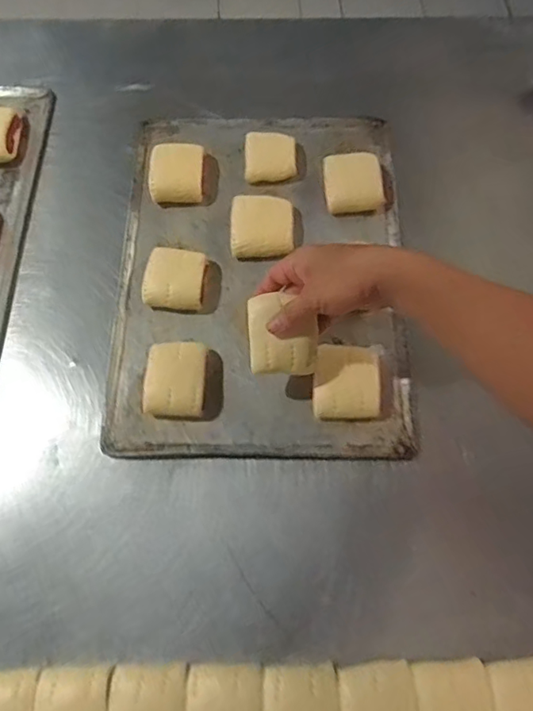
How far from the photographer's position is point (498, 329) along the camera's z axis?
41.9 cm

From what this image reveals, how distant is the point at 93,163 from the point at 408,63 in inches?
19.37

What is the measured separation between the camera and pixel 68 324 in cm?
62.2

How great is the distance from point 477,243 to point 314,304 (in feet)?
1.125

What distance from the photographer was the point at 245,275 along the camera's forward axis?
644mm

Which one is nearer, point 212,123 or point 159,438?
point 159,438

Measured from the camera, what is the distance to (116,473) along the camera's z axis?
0.561m

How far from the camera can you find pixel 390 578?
522 mm

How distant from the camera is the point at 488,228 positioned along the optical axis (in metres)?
0.694

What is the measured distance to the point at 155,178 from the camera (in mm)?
661

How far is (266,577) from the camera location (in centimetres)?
52.5

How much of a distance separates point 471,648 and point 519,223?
47.2 cm

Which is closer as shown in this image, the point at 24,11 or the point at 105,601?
the point at 105,601

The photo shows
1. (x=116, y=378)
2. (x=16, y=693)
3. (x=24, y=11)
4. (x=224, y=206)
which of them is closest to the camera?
(x=16, y=693)

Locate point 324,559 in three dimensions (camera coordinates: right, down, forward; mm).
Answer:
(57, 199, 528)

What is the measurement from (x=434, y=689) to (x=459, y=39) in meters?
0.846

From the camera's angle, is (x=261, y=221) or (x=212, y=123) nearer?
(x=261, y=221)

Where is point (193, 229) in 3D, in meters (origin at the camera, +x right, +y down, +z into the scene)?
(-0.089, -0.155, 0.667)

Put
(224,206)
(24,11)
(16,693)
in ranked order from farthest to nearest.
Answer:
1. (24,11)
2. (224,206)
3. (16,693)

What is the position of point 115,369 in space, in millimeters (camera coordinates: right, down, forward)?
(-167, 15, 597)

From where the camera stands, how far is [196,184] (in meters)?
0.667

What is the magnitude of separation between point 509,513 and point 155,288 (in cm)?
44.0

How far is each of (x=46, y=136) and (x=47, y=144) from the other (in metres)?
0.014
